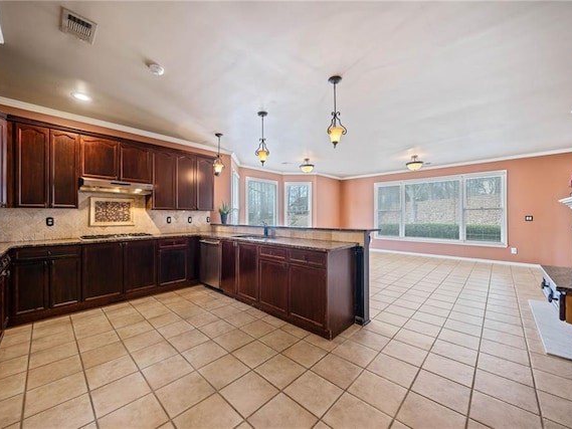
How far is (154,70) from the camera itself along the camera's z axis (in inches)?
98.2

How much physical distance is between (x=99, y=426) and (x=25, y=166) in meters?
3.18

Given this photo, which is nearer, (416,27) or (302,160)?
(416,27)

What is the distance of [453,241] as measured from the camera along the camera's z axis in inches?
275

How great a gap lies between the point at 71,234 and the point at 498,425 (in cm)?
494

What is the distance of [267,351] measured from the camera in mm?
2325

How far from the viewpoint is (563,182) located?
557 cm

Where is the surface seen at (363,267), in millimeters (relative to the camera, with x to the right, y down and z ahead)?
(887, 617, 2937)

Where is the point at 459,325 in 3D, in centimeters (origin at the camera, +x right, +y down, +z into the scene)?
(199, 127, 296)

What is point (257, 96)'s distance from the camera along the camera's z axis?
3.10 meters

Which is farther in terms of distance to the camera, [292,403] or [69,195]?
[69,195]

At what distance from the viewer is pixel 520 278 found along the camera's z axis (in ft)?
16.4

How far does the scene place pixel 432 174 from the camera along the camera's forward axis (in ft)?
24.1

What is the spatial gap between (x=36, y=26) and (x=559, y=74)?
485 cm

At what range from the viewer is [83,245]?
3.15m

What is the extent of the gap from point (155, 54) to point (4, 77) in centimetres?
186

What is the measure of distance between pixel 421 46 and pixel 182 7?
1953 mm

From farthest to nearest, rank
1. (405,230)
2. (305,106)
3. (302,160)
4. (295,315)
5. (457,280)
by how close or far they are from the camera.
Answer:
(405,230)
(302,160)
(457,280)
(305,106)
(295,315)

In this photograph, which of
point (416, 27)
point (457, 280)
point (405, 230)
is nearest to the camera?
point (416, 27)

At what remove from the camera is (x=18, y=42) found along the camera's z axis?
6.83ft

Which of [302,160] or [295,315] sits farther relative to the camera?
[302,160]

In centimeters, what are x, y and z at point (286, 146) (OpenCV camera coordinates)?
(-2, -146, 536)

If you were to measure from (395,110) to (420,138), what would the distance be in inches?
63.8
